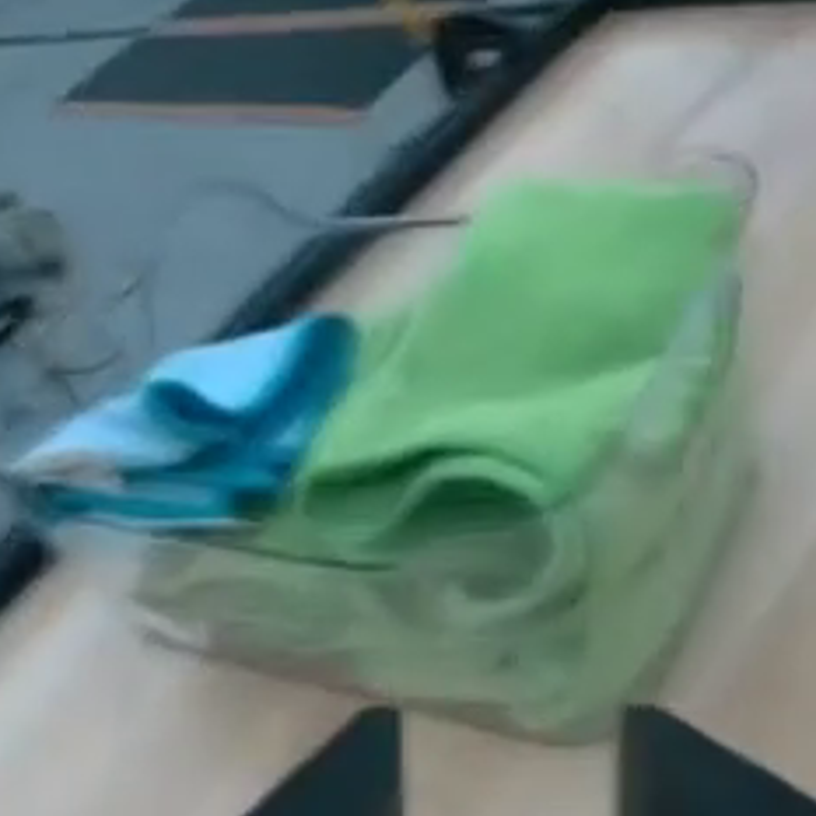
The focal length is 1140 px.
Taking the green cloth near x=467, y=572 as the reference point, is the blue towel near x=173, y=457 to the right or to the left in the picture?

Left.

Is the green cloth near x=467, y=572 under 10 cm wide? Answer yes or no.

No.

